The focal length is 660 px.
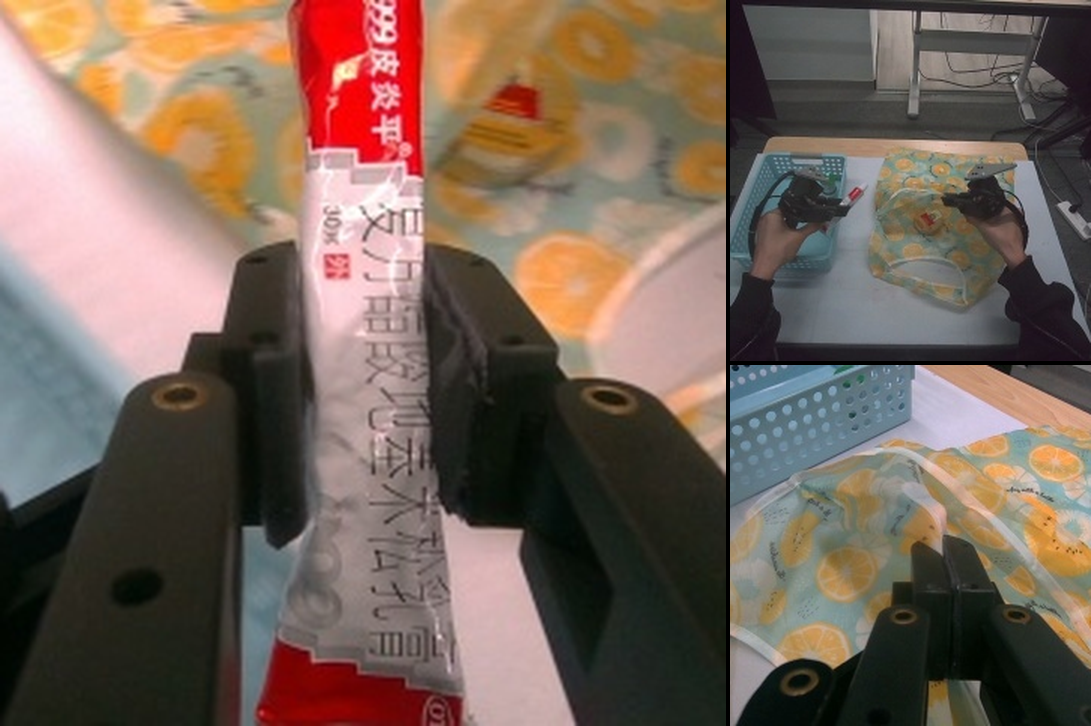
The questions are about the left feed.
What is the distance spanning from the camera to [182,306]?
23.9 centimetres

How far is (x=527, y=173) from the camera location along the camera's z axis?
28.6cm

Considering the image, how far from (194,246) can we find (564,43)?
8.55 inches

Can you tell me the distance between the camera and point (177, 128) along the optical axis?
0.234 meters

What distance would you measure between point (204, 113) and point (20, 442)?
0.430 feet

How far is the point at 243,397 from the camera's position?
0.082 metres

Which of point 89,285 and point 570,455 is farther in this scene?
point 89,285

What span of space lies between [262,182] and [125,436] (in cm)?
16.9

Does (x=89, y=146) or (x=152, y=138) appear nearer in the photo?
(x=152, y=138)

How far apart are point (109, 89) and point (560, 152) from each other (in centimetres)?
19.5

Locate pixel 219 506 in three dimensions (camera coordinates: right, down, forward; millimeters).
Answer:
(-13, 13, 60)

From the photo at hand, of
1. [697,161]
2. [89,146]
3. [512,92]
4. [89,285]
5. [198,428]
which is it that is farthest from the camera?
[697,161]

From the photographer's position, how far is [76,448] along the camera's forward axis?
0.689 ft

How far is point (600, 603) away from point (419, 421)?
0.033 m

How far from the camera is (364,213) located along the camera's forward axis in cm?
8.8

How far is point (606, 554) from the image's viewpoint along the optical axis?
6.4 centimetres

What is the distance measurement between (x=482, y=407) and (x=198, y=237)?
19.6cm

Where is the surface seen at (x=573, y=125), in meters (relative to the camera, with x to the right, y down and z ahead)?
(0.088, -0.100, 0.281)

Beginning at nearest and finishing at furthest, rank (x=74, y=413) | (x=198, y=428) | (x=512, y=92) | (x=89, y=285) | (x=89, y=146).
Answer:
(x=198, y=428)
(x=74, y=413)
(x=89, y=285)
(x=89, y=146)
(x=512, y=92)

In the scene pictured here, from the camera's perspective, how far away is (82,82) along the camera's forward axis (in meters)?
0.257

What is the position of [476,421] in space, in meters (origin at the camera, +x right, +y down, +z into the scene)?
(0.014, 0.007, 0.083)

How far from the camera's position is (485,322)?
0.085 m

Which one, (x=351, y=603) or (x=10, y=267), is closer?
(x=351, y=603)
